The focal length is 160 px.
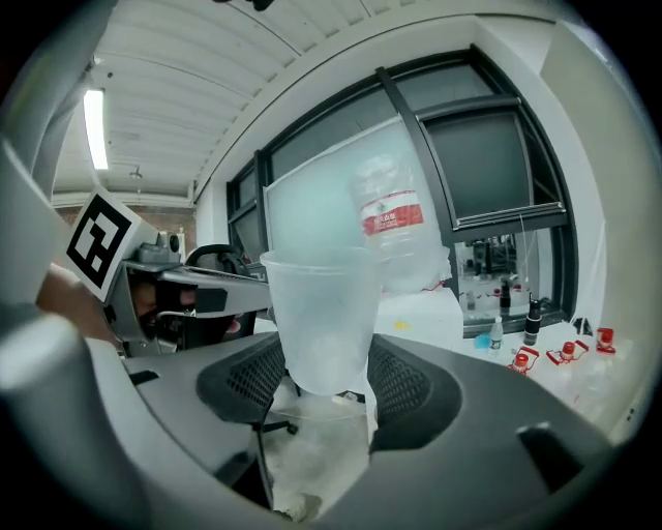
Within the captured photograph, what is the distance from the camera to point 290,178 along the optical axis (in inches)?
60.43

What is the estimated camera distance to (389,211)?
412 millimetres

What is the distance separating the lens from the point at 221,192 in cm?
214.1

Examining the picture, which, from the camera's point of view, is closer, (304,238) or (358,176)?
(358,176)

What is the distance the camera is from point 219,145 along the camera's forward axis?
1.637 m

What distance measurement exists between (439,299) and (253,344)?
1.568 ft

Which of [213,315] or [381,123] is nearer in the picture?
[213,315]

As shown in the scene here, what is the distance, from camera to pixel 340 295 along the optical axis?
0.203 feet

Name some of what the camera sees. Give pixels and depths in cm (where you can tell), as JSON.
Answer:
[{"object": "bottle", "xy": [397, 232], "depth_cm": 40.7}, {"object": "clear plastic cup", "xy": [320, 322]}]

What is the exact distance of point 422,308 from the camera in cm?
37.1

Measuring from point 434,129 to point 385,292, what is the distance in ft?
3.848

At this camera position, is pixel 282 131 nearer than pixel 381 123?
No

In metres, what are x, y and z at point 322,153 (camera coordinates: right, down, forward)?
(-0.067, -0.982, 1.270)

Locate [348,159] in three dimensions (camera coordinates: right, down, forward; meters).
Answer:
(0.153, -0.830, 1.152)

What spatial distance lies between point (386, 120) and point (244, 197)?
7.017 feet

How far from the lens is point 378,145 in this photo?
1001 millimetres

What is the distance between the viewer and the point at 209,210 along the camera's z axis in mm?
2057

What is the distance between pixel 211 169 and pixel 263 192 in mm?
1156
